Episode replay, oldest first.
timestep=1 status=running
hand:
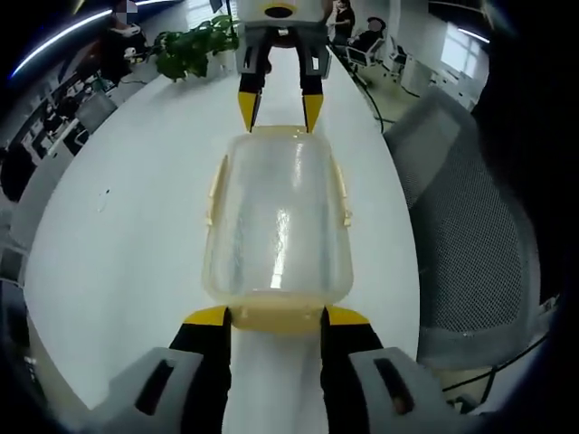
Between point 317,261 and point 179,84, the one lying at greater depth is point 179,84.
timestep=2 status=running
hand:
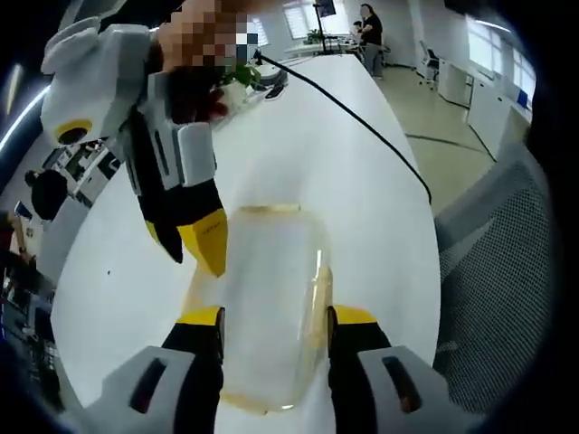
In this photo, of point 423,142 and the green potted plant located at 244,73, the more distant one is point 423,142.
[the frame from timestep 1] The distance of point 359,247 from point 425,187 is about 7.1 inches.
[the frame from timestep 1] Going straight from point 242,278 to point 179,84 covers 35.4 inches.
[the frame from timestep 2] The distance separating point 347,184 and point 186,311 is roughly 11.8 inches.
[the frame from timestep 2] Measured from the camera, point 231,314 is 8.1 inches away.
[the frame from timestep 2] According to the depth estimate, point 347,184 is 10.9 inches from the camera.
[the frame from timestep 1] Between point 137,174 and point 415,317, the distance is 21.5 inches.
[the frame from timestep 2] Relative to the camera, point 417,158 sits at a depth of 47.9 inches.
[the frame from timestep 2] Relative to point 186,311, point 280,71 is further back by 16.7 inches.
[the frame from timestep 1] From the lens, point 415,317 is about 6.9 inches away.
